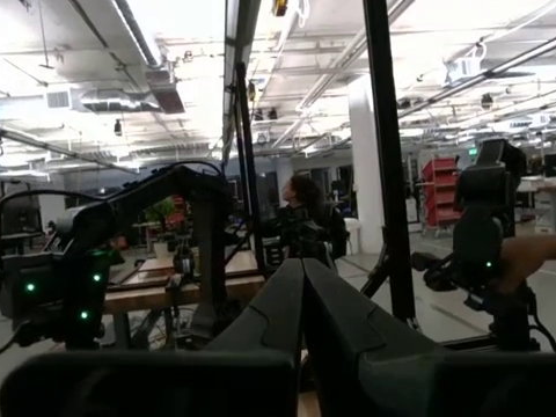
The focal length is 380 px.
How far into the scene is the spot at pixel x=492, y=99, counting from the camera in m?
5.73

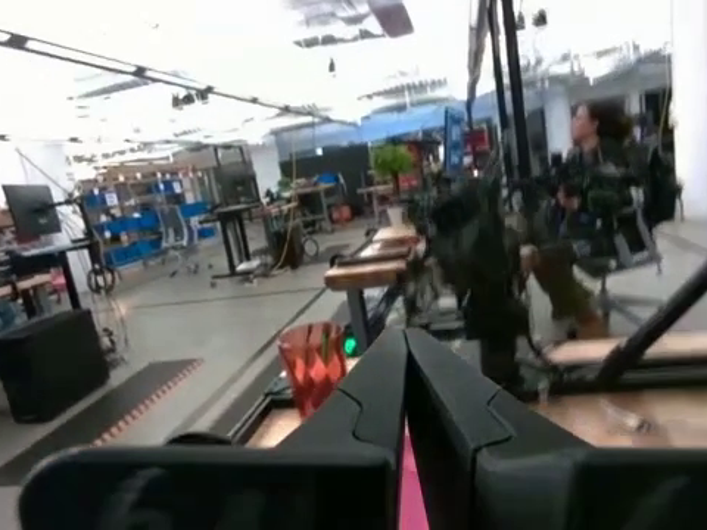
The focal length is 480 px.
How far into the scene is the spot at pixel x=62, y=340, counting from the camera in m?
3.09

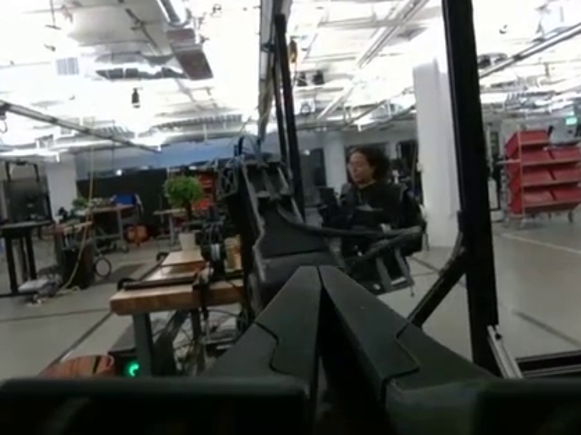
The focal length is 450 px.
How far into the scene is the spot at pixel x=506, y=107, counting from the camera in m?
5.70

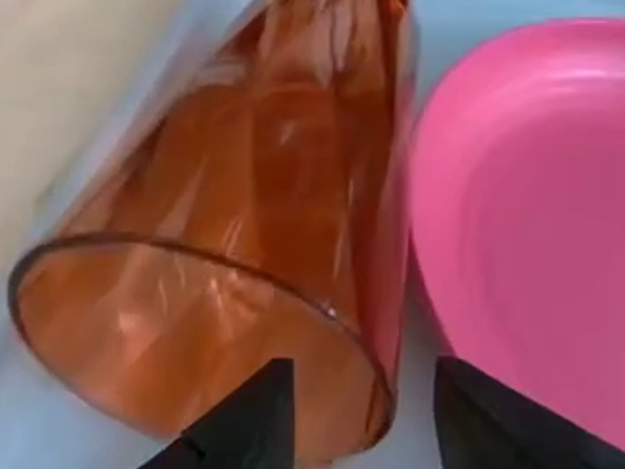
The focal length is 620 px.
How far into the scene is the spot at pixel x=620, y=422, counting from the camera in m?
0.20

